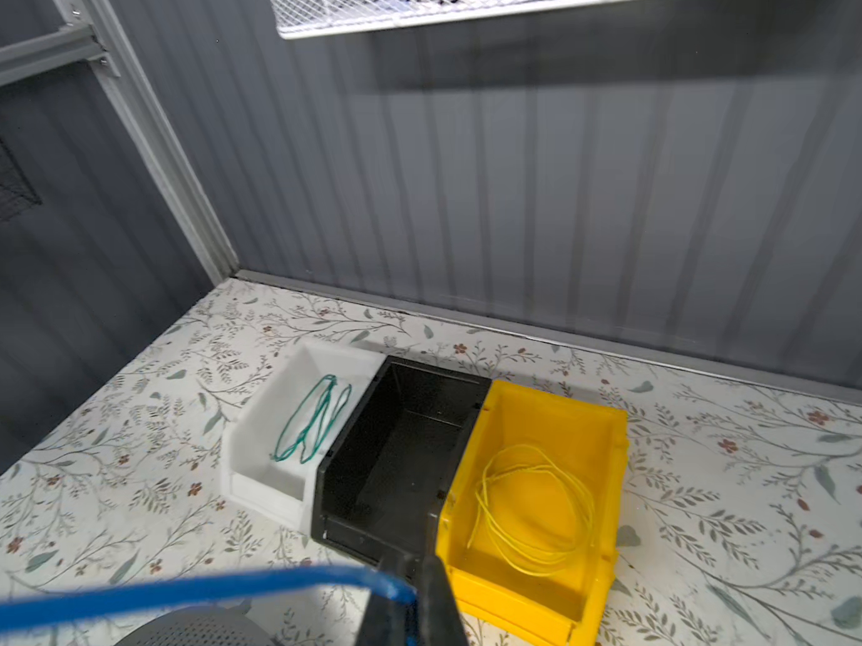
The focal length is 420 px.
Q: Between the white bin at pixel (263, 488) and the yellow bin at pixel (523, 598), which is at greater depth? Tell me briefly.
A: It's the white bin.
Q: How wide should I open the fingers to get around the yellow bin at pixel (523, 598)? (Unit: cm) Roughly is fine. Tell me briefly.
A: Looks like 12 centimeters.
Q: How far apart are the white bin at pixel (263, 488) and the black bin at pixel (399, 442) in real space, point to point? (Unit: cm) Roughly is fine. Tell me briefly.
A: Around 15 centimeters, point to point.
